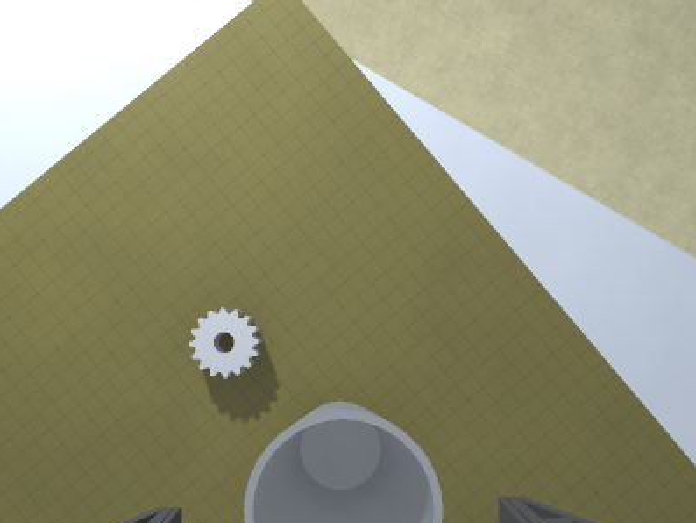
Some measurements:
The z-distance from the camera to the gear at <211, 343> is 27.7 cm.
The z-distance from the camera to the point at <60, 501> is 27.8 cm.
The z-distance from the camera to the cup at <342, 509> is 25.5 cm.
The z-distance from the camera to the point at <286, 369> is 28.9 cm.
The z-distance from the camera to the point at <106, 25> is 30.8 cm.
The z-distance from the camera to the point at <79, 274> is 29.2 cm.
